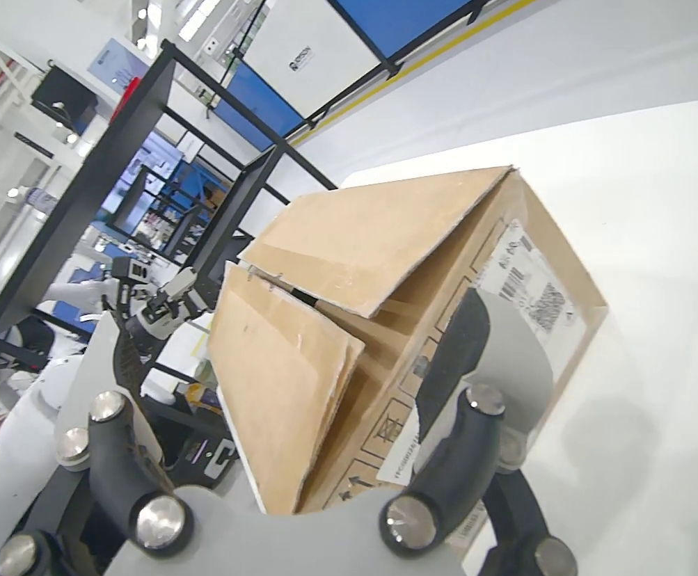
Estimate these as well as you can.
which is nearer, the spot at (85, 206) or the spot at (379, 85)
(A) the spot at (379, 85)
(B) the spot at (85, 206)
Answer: B
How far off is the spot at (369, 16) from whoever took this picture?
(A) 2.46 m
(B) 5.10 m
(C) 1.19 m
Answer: A
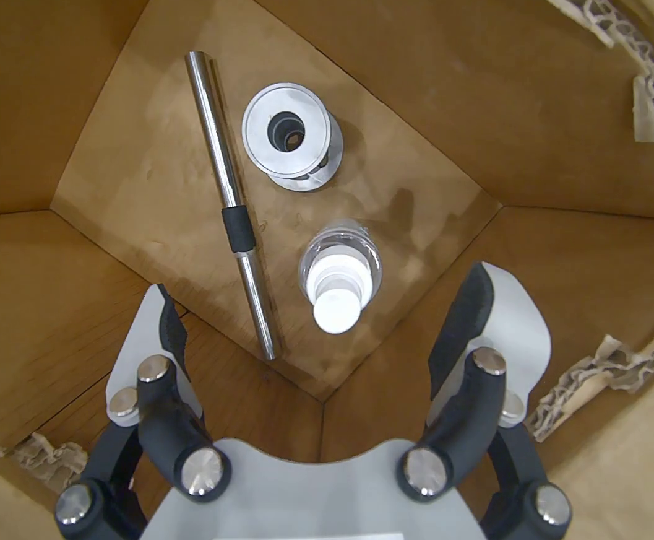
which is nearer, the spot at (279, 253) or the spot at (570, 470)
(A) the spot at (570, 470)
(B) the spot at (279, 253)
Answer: A
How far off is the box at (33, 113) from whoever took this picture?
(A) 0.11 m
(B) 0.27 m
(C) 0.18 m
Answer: C
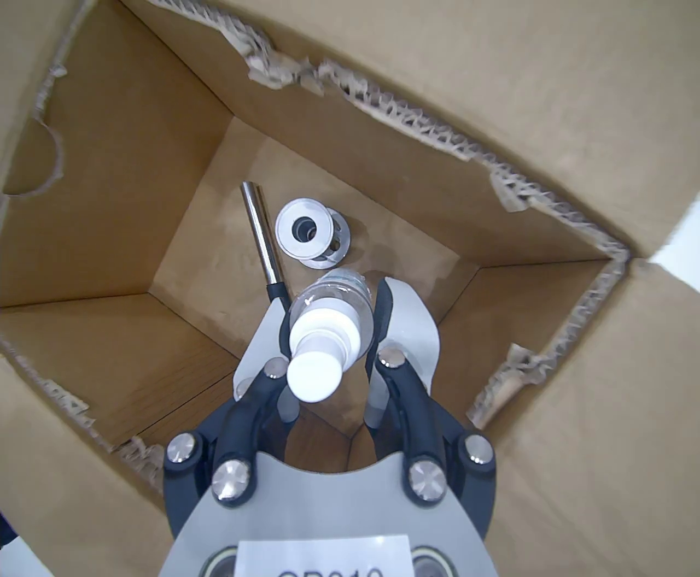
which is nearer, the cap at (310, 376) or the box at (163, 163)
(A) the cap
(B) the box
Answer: A
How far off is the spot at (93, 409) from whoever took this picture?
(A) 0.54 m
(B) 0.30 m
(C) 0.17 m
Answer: C
